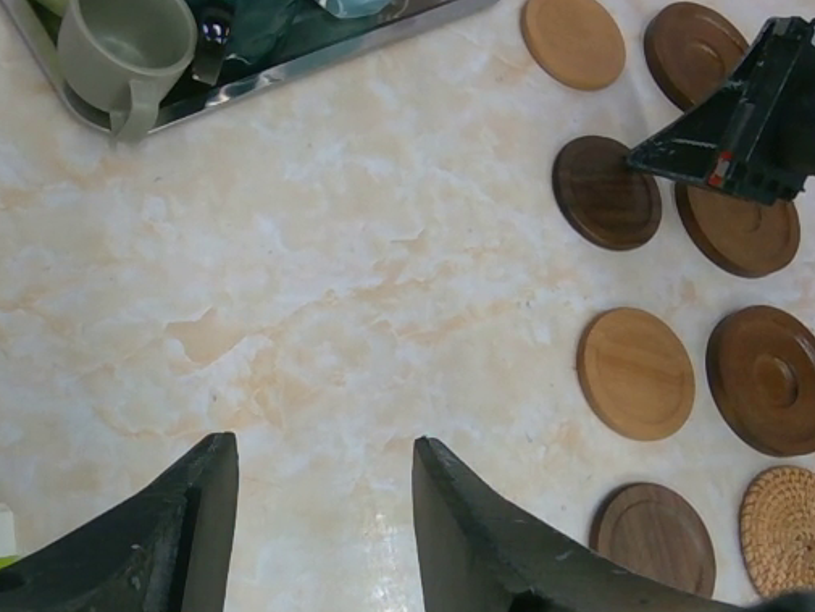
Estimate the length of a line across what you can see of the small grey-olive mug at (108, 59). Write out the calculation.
Actual span ~ 6.7 cm
Opposite edges: (58, 59), (191, 59)
Span in pixels = 191 - 58 = 133 px
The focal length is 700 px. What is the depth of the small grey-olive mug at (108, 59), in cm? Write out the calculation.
Distance from the camera = focal length * actual span / span in pixels = 700 * 6.7 / 133 = 35.3 cm
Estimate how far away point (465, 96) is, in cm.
48.5
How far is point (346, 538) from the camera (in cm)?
37.3
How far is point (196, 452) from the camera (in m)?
0.135
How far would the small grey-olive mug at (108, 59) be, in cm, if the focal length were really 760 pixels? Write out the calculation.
Distance from the camera = focal length * actual span / span in pixels = 760 * 6.7 / 133 = 38.3 cm
